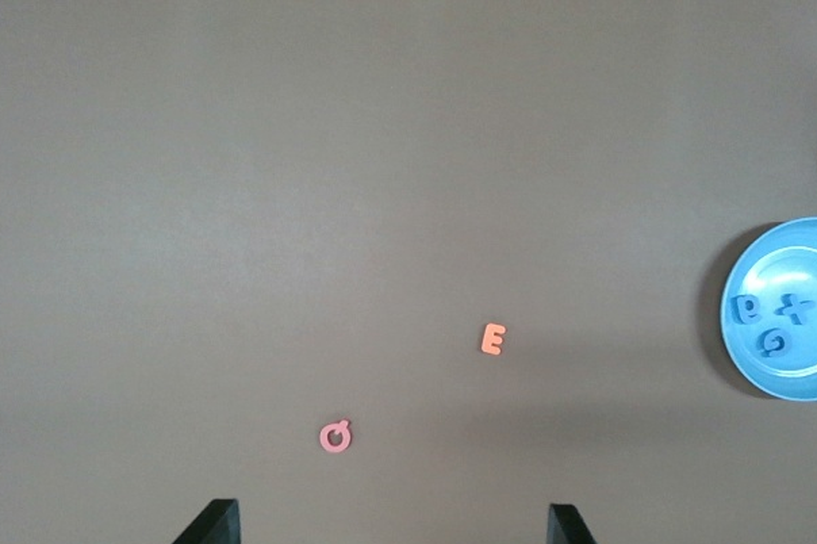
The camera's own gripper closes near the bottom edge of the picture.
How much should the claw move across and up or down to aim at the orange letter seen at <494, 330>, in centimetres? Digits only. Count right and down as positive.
[8.1, -2.7]
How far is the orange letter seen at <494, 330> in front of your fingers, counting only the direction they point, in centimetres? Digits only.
40.6
